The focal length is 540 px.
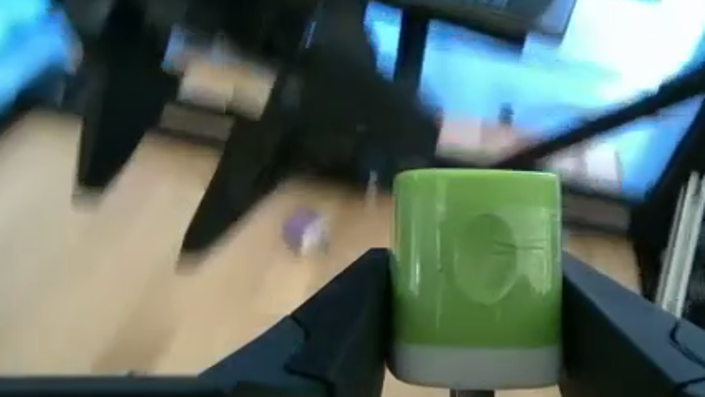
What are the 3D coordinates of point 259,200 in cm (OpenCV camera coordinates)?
(-3.7, 0.0, 22.5)

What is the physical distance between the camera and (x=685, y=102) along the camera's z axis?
1.438ft

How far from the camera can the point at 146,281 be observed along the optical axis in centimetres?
51.8

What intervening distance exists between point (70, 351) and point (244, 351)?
1.529 feet

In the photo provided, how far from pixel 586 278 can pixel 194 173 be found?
0.57m

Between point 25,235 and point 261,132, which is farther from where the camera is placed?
point 25,235

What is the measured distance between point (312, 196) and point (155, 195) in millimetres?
164

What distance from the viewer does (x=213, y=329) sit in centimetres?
48.6

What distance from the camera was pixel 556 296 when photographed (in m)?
0.09

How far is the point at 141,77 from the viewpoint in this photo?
0.24m

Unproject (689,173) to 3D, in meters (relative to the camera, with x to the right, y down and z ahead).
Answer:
(0.325, -0.024, 0.483)

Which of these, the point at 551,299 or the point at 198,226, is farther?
the point at 198,226

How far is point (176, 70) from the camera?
0.26 metres

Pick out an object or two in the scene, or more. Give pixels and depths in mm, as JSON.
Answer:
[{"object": "metal prong", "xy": [684, 245], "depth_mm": 492}]

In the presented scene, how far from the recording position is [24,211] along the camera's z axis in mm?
568

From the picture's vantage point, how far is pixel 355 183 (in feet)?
2.04

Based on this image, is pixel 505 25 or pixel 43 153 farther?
pixel 505 25

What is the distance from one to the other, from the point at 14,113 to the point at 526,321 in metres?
0.72
